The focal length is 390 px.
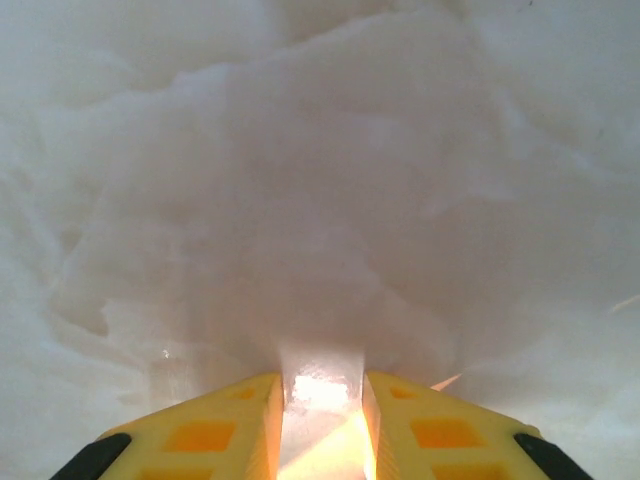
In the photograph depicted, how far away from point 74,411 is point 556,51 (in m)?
0.130

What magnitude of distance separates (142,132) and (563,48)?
79 mm

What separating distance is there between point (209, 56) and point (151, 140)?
0.019 m

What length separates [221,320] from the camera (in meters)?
0.087

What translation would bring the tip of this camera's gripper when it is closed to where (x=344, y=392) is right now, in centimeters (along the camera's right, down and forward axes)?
(0.5, 0.0, -0.1)

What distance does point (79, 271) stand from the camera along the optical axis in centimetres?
8.4

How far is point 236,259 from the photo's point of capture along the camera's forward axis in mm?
83

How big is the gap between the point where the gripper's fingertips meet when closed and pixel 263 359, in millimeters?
17

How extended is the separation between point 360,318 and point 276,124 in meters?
0.044

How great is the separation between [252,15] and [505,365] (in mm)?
90

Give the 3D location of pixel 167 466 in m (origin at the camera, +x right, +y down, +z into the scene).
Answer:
(-0.022, 0.032, 0.057)

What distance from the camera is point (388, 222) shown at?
0.262 ft

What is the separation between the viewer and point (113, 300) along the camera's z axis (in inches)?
3.38

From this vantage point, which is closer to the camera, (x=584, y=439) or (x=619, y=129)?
(x=619, y=129)

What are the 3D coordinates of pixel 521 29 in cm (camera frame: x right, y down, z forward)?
(3.6, -3.8, 6.9)

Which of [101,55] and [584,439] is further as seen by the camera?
[584,439]

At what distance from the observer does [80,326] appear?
0.288 ft

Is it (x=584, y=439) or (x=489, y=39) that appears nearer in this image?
(x=489, y=39)

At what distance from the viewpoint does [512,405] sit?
0.093 meters

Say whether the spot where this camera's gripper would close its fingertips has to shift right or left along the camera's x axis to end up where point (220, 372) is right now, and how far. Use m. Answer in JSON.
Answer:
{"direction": "left", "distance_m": 0.024}

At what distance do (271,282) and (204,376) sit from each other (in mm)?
29

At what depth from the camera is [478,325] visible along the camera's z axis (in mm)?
87

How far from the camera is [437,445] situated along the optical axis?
0.204 ft

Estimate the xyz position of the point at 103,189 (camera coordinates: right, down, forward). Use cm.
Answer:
(-4.3, -1.1, 7.8)
